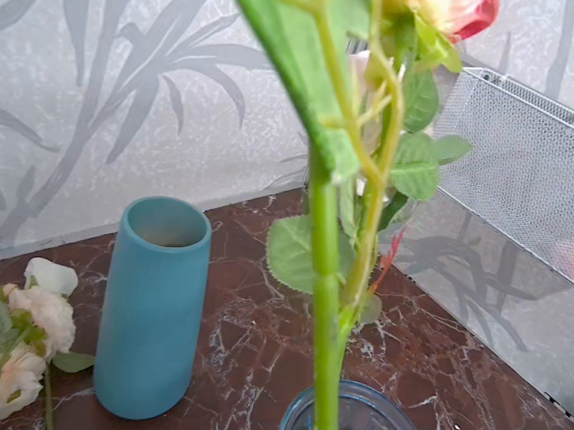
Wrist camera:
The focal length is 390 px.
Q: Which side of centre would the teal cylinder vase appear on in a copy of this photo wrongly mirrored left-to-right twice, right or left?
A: left
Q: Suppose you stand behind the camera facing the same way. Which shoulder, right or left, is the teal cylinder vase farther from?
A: right
